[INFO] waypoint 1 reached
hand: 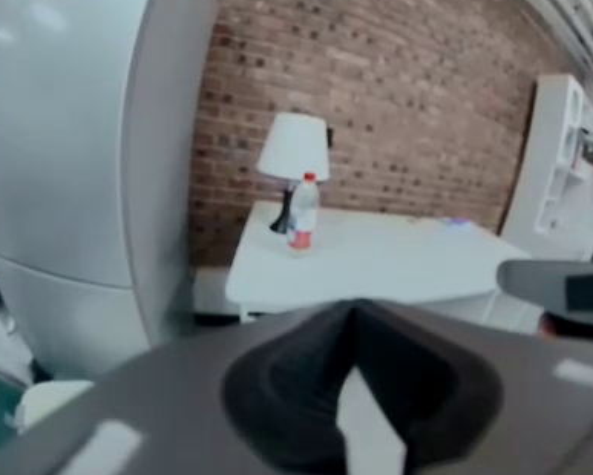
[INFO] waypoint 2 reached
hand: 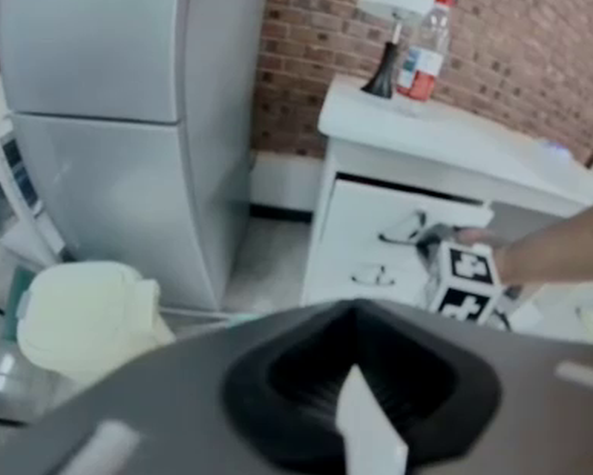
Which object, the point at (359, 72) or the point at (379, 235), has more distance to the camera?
The point at (359, 72)
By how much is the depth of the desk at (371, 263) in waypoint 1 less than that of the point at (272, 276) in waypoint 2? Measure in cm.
33.7 cm
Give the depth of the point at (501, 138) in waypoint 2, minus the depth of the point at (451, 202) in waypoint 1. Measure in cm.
-75.9 cm
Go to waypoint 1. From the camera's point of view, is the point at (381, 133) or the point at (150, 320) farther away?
The point at (381, 133)
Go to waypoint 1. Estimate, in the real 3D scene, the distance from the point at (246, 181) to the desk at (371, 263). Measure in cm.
62.9 cm
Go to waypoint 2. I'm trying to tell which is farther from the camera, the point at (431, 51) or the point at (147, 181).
The point at (147, 181)
